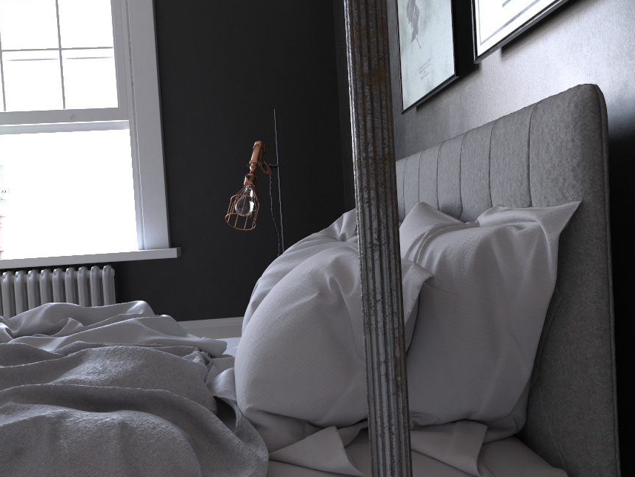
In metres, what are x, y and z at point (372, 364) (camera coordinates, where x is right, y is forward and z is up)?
(0.04, 0.52, -0.10)

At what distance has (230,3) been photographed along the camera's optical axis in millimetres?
5166

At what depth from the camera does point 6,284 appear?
15.4 ft

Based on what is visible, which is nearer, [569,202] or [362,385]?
[569,202]

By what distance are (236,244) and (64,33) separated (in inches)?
80.4

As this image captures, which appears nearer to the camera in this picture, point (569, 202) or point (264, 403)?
point (569, 202)

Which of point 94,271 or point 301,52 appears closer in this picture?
point 94,271

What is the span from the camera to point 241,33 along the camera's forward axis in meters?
5.18

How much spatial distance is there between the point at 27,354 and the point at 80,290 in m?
2.87

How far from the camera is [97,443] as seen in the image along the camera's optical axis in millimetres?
1253

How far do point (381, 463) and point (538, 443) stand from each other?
40.2 inches

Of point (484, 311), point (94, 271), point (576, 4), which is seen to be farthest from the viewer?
point (94, 271)

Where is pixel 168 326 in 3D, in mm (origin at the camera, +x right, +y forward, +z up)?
(-521, 2301, -308)

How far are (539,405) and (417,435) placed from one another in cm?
27

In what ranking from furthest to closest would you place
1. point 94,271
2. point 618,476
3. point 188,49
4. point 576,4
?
point 188,49 > point 94,271 > point 576,4 > point 618,476

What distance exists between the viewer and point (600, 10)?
1.39 metres

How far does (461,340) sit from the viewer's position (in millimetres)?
1371

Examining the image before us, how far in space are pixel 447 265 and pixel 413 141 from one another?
64.8 inches

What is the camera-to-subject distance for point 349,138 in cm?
485

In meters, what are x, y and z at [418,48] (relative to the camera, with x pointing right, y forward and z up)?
(0.41, 2.65, 0.76)

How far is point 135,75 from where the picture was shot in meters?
4.97

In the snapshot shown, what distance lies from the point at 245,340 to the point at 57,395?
458 mm

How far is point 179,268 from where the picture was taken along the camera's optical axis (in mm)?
5176
